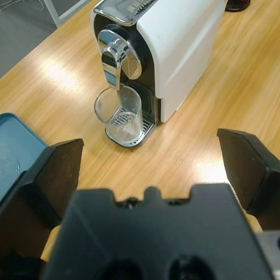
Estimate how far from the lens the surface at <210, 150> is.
The surface at <210, 150> is at a depth of 33.7 cm.
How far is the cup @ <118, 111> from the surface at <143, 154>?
Measured in 3D, the distance from the cup @ <118, 111> to the surface at <143, 154> is 10.1 cm.
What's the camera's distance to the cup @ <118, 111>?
Relative to the camera, the cup @ <118, 111> sits at a depth of 35.8 cm.
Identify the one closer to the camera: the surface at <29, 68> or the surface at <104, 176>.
In the depth comparison of the surface at <29, 68> and the surface at <104, 176>, the closer one is the surface at <104, 176>.
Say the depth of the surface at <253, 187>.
The estimated depth of the surface at <253, 187> from the camera is 7.9 cm.
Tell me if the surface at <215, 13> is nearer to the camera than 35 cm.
Yes
